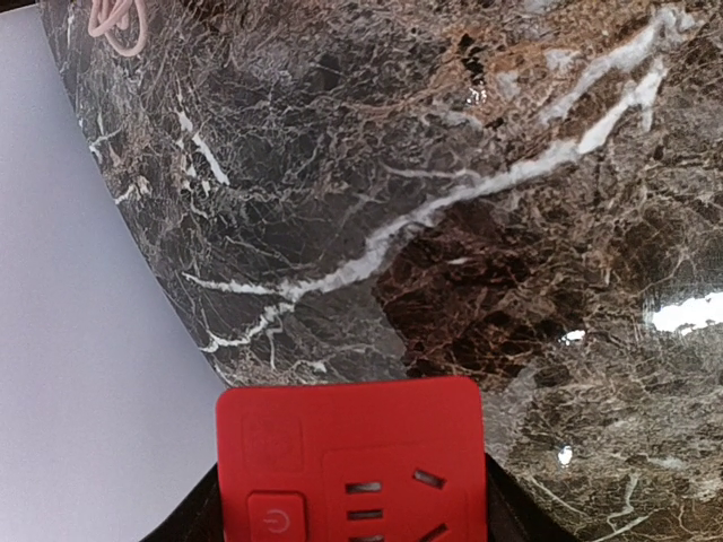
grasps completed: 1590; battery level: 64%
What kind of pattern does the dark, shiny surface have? It has a marbled pattern of brown and grey with white veins running through it.
What's the camera depth reading for the surface at (603, 303)? 84 mm, roughly.
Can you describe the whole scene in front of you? I'm looking at a glossy, dark brown and grey stone-like surface with pale veins and bright reflections. A red block with socket slots and a power button is at the bottom, and part of a pinkish cord is at the top left. A plain pale area lies beyond the surface's edge on the left.
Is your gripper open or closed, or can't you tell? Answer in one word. Open
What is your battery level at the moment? 64%
